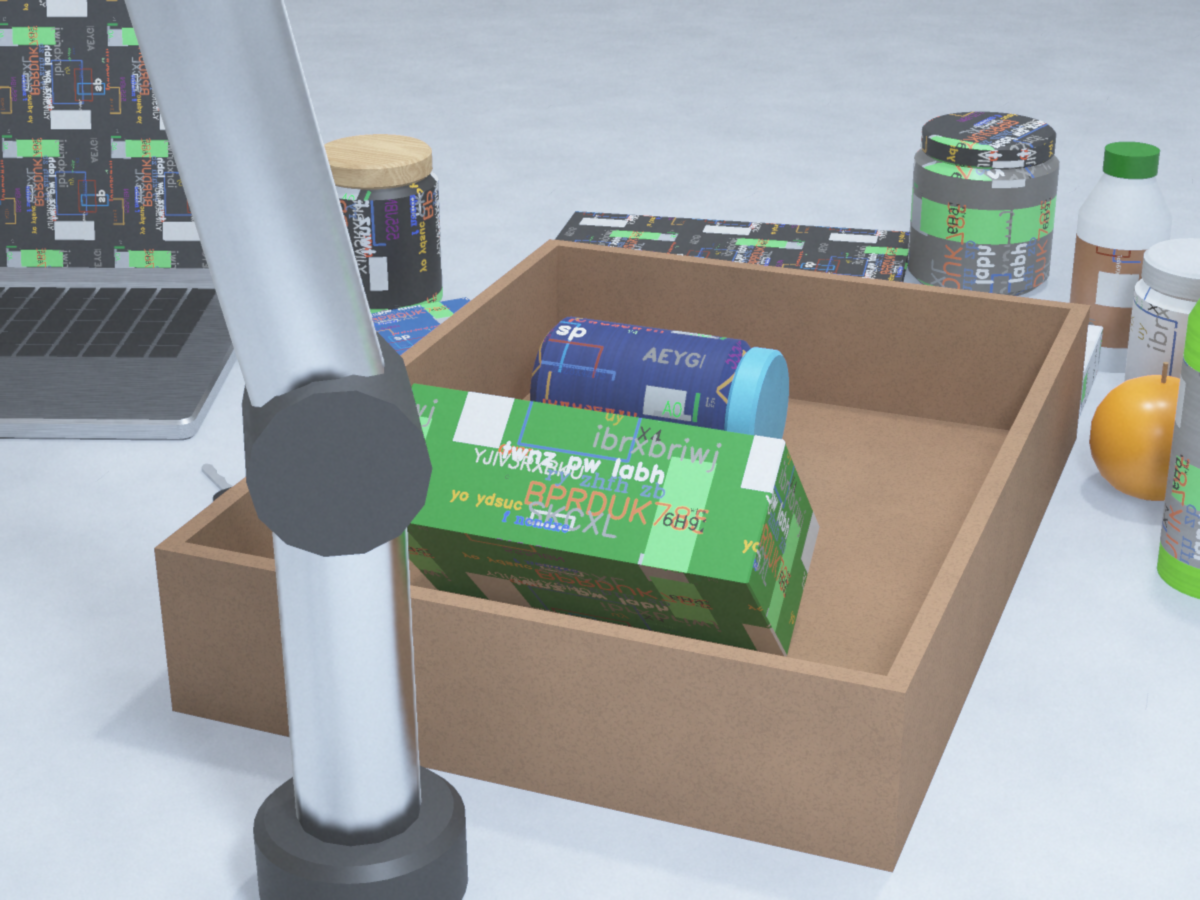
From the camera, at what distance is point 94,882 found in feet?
2.32

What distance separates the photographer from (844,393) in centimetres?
107.7

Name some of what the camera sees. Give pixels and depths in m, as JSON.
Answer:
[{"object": "jar", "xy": [390, 217], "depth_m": 1.172}]

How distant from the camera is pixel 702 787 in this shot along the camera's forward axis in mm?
726

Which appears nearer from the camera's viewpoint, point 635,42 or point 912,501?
point 912,501

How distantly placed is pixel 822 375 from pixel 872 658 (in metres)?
0.27

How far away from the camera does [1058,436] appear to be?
972mm

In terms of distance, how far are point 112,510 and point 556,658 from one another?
1.111 feet

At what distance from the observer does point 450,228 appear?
4.495ft

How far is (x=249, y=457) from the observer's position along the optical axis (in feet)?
1.96

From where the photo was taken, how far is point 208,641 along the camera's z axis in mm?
788

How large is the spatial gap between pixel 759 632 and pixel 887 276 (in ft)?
1.58

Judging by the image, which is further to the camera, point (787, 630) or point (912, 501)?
point (912, 501)

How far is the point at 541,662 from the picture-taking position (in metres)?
0.73

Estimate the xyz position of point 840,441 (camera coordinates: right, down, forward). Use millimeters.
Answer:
(126, -4, 1039)

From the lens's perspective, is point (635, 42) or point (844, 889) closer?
point (844, 889)

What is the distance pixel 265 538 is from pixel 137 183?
460 millimetres

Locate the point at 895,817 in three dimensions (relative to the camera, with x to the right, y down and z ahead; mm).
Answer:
(104, 129, 700)
